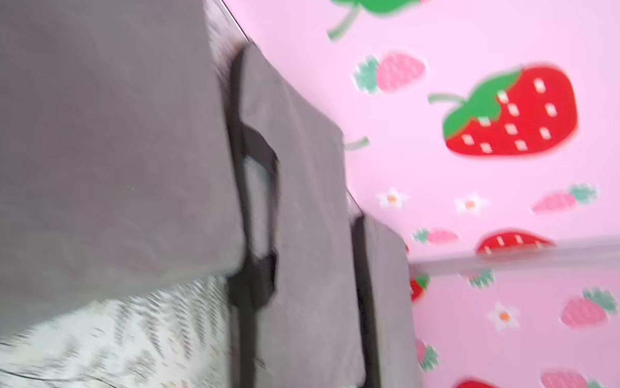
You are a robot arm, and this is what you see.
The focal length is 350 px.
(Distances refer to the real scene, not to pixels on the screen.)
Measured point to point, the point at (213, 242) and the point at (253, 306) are 7.2 cm apart.
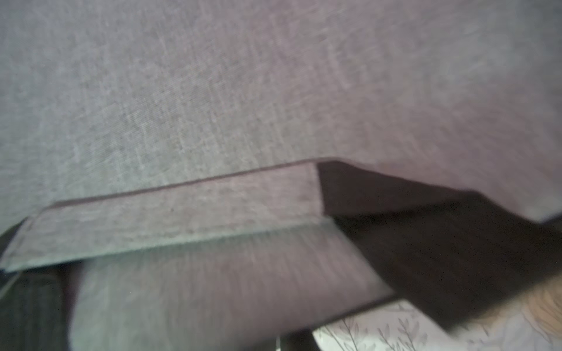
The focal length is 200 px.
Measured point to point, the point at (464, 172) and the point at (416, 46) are 6.1 cm apart.
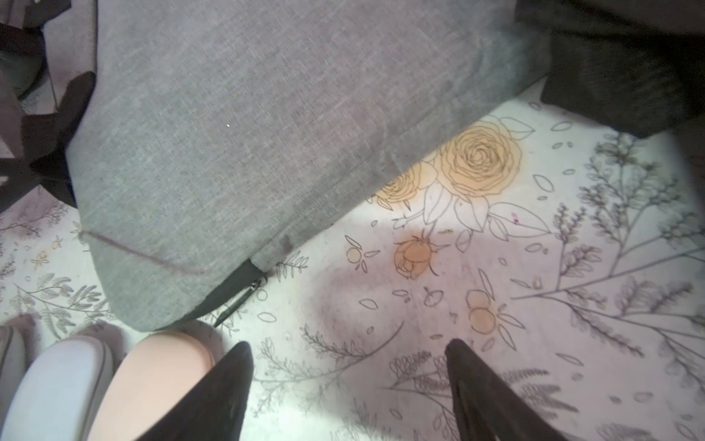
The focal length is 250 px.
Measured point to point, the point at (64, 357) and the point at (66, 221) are 9.4 cm apart.
